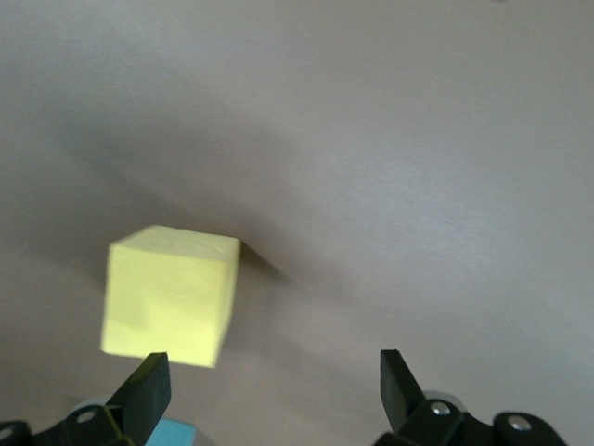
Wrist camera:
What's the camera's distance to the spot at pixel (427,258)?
The spot at pixel (427,258) sits about 10 inches away.
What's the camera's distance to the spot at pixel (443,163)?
The spot at pixel (443,163) sits about 9 inches away.
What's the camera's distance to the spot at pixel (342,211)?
The spot at pixel (342,211) sits about 10 inches away.
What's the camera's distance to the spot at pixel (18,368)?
The spot at pixel (18,368) sits about 10 inches away.
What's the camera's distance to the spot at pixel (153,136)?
The spot at pixel (153,136) sits about 9 inches away.
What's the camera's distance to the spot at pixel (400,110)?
The spot at pixel (400,110) sits about 9 inches away.
